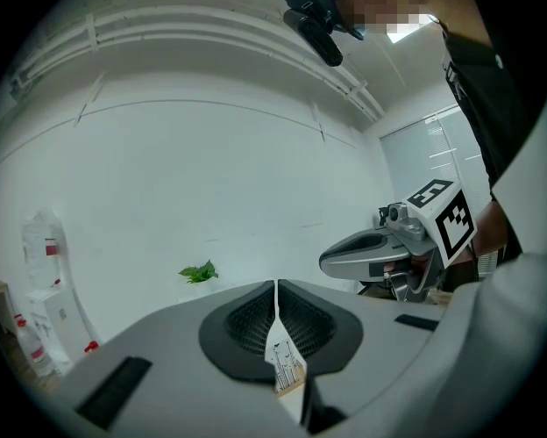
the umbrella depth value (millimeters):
No umbrella in this image
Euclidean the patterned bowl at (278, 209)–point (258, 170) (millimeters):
Not found
